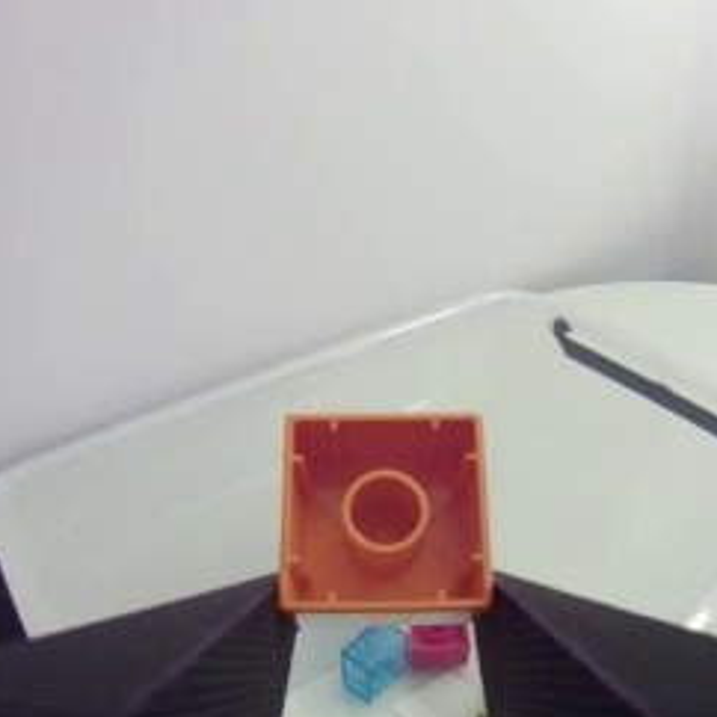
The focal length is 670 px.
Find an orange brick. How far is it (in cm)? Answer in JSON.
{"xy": [386, 514], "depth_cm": 11.0}
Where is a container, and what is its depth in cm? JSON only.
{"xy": [146, 466], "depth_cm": 24.0}
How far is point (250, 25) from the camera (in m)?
0.439
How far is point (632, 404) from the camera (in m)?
0.306
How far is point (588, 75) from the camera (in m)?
0.669
